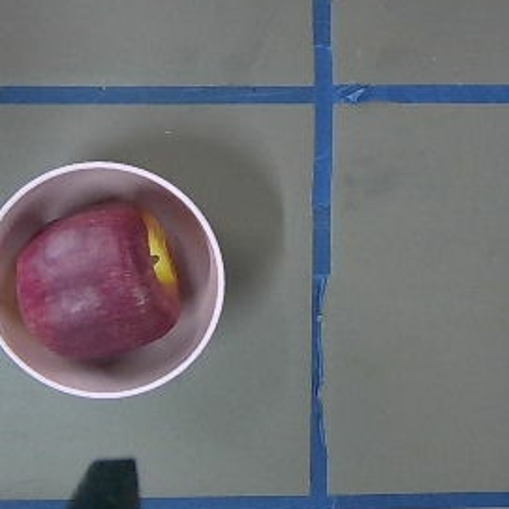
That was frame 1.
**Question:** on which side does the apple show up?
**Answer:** left

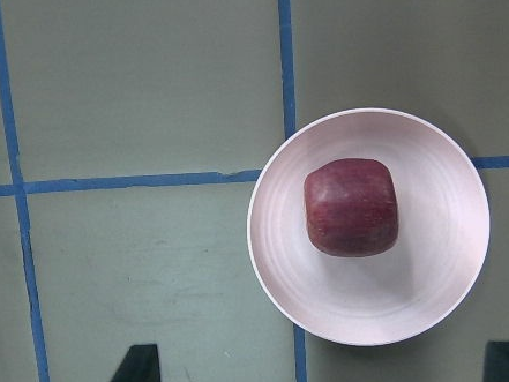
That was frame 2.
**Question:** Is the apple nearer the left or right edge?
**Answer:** right

